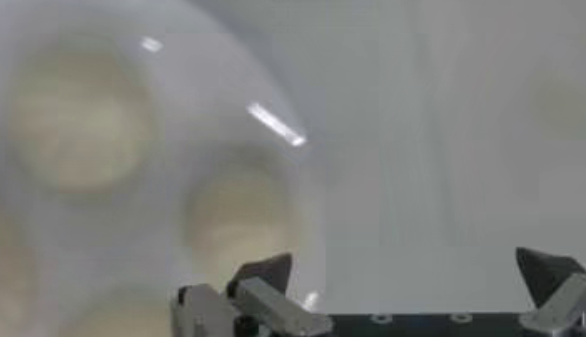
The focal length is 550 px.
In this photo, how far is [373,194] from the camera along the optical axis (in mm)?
499

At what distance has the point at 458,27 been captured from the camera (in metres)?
0.54

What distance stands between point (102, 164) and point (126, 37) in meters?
0.08

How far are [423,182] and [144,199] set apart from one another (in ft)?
0.95

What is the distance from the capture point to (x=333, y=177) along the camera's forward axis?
472mm

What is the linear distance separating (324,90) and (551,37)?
0.696 feet

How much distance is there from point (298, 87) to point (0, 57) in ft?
0.70

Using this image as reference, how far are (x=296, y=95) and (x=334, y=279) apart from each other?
0.505 feet

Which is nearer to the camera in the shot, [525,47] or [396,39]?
[525,47]

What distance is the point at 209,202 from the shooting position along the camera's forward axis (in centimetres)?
39.2

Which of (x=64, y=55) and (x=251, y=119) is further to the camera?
(x=251, y=119)

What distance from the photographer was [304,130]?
45.8 cm

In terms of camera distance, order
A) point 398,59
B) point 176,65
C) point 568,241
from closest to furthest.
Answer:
point 176,65 < point 568,241 < point 398,59

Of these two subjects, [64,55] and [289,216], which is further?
[289,216]

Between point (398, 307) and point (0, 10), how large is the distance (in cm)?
37.5

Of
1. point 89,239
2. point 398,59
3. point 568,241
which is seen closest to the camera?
point 89,239

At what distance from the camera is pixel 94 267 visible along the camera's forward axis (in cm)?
34.0

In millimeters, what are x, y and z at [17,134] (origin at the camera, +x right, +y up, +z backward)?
(-147, 19, -324)

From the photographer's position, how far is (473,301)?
55.9cm

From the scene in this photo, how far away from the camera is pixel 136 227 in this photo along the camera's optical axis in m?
0.36

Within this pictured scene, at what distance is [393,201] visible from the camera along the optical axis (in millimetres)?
517

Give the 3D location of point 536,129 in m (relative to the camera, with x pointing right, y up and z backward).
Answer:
(0.227, 0.036, -0.484)

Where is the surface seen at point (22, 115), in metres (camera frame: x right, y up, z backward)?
(-0.146, 0.030, -0.327)
